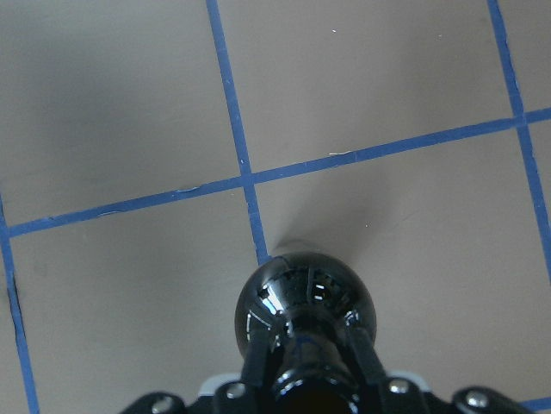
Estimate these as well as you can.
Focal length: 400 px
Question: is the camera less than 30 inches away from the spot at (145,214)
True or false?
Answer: true

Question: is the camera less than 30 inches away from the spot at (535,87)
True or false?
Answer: true

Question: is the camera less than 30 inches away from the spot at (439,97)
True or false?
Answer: true

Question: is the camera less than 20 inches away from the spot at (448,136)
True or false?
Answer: true

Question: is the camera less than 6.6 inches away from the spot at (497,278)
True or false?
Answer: false

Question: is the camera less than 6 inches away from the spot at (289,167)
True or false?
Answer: false

